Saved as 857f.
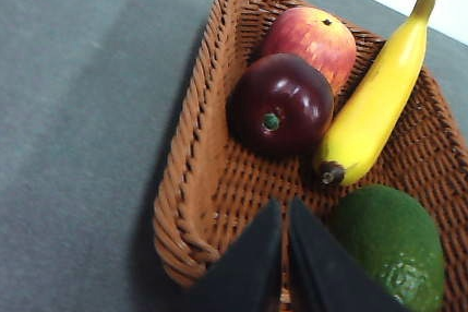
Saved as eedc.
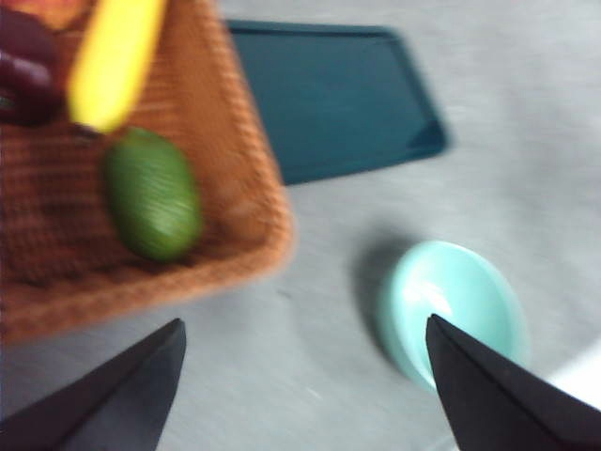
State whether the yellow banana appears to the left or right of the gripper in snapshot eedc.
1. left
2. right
1. left

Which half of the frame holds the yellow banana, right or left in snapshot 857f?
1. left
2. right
2. right

